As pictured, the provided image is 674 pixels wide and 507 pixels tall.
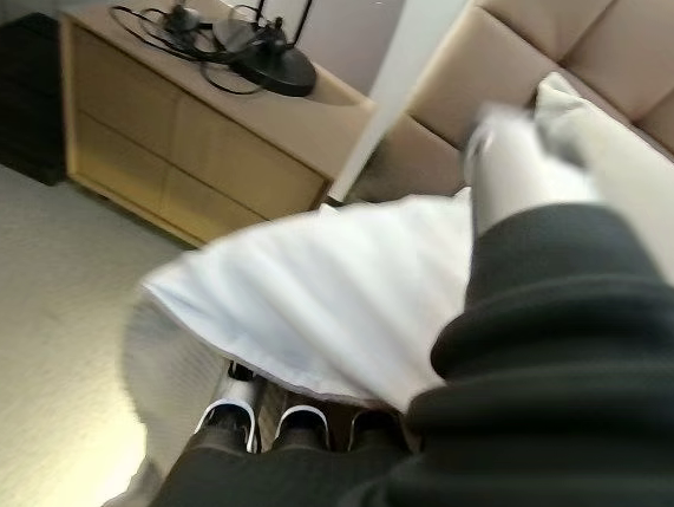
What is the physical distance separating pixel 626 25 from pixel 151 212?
836 millimetres

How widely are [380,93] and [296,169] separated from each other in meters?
0.41

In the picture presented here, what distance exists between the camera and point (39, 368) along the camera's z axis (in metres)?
0.52

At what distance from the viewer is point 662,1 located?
0.55m

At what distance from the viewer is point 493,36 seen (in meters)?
0.63

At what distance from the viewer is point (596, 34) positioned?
59.3 cm

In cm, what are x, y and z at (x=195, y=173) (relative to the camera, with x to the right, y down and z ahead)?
(-22.8, -13.0, 58.2)

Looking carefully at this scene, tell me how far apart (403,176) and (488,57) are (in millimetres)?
249

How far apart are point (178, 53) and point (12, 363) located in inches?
19.83

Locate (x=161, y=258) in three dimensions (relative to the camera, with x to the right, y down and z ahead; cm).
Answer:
(-33.6, 0.9, 69.0)

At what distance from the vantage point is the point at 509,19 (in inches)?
24.21

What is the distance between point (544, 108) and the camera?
64.2cm

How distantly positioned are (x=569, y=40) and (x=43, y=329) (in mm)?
952

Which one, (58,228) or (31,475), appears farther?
(58,228)

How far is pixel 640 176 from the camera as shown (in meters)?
0.57

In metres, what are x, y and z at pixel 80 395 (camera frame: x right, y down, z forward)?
(-0.369, 0.204, 0.518)

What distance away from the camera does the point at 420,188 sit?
757 mm

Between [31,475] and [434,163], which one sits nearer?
[31,475]

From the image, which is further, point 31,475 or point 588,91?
point 588,91

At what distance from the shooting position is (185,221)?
644mm

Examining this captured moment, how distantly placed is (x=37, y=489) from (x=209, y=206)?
1.444 feet
